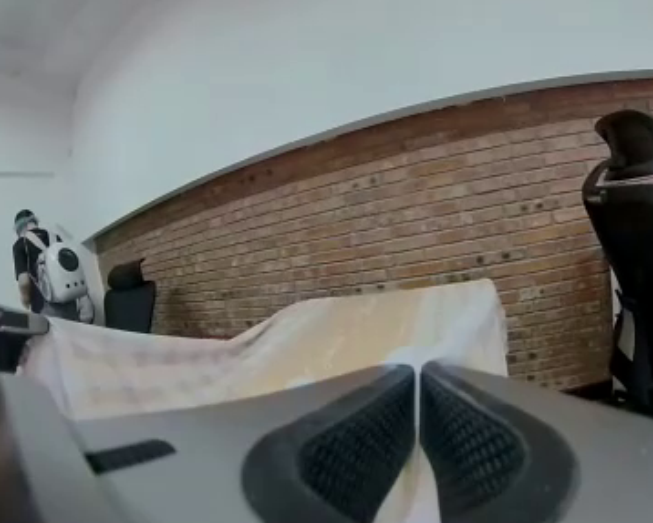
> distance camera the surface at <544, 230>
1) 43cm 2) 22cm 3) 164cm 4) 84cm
4
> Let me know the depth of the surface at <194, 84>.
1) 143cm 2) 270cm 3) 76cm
1
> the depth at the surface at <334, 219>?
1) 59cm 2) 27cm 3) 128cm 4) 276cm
3
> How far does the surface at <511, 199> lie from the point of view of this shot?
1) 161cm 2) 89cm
2
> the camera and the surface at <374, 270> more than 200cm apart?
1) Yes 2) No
2
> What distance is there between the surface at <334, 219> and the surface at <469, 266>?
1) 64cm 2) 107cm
1
